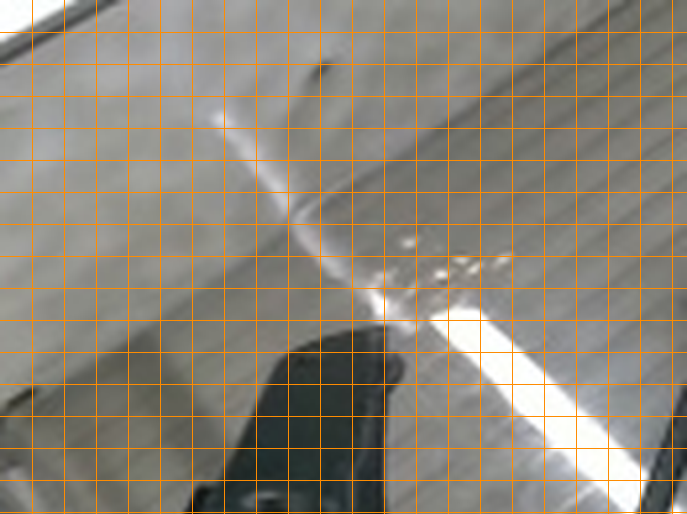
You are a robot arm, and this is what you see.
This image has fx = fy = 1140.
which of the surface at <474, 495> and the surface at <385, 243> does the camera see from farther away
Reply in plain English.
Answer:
Between the surface at <474, 495> and the surface at <385, 243>, the object deeper in the scene is the surface at <385, 243>.
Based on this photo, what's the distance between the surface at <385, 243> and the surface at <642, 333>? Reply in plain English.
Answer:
The surface at <385, 243> and the surface at <642, 333> are 2.3in apart.
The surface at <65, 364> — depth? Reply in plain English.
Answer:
The surface at <65, 364> is at a depth of 9.5in.
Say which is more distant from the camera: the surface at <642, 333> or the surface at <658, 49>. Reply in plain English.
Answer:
Between the surface at <642, 333> and the surface at <658, 49>, the object deeper in the scene is the surface at <658, 49>.
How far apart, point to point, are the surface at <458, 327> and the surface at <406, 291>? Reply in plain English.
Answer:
Straight-line distance, the surface at <458, 327> to the surface at <406, 291>: 0.6in.
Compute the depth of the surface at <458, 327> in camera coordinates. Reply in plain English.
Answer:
In this image, the depth of the surface at <458, 327> is roughly 9.1in.
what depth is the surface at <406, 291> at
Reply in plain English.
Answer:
Judging by eye, the surface at <406, 291> is 9.4in from the camera.
